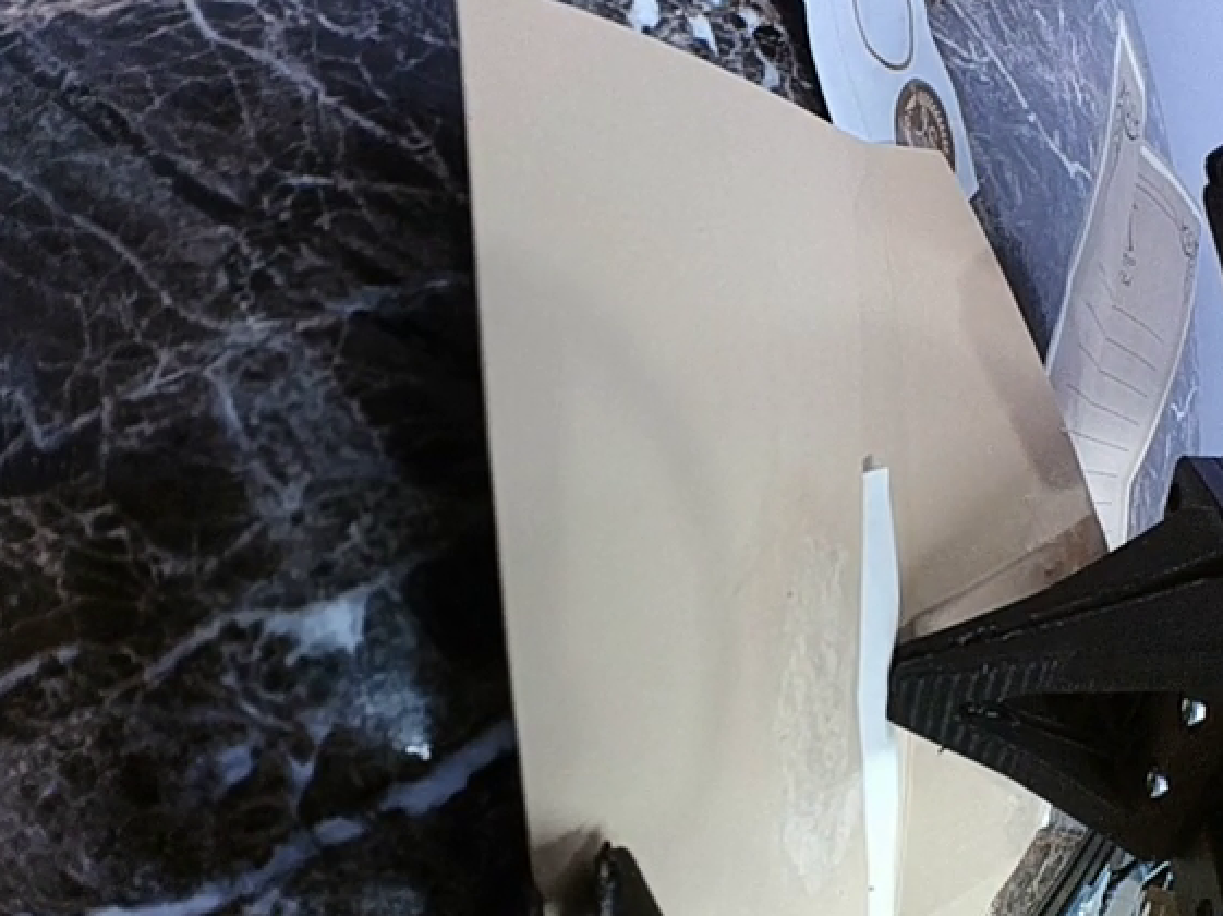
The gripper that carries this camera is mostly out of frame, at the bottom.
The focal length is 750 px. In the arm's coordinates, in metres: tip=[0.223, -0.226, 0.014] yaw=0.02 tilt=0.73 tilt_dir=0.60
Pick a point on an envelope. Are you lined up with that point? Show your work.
Envelope: at (742, 304)
Where the gripper would land if lowered vertically: (550, 866)
Gap right in the picture ≈ 0.036 m
Gap up in the picture ≈ 0.080 m
Picture right, in the arm's axes = (cos(yaw), sin(yaw)) = (cos(0.02), sin(0.02)) = (1.000, 0.020)
Picture up, in the arm's axes = (-sin(yaw), cos(yaw)) = (-0.020, 1.000)
Move = gap right × picture right + gap up × picture up = 0.036 × (1.000, 0.020) + 0.080 × (-0.020, 1.000) = (0.034, 0.081) m
Target = tip + move = (0.223, -0.226) + (0.034, 0.081) = (0.257, -0.145) m
Length of the move = √(0.034² + 0.081²) = 0.088 m
Lined up (within 0.02 m)? 0.088 ≥ 0.02, so no
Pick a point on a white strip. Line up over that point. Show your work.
White strip: at (879, 528)
Where the gripper would land if lowered vertically: (550, 866)
Gap right in the picture ≈ 0.077 m
Gap up in the picture ≈ 0.042 m
Picture right, in the arm's axes = (cos(yaw), sin(yaw)) = (cos(0.02), sin(0.02)) = (1.000, 0.020)
Picture up, in the arm's axes = (-sin(yaw), cos(yaw)) = (-0.020, 1.000)
Move = gap right × picture right + gap up × picture up = 0.077 × (1.000, 0.020) + 0.042 × (-0.020, 1.000) = (0.076, 0.044) m
Target = tip + move = (0.223, -0.226) + (0.076, 0.044) = (0.299, -0.182) m
Length of the move = √(0.076² + 0.044²) = 0.088 m
Lined up already (within 0.02 m)? 0.088 ≥ 0.02, so no
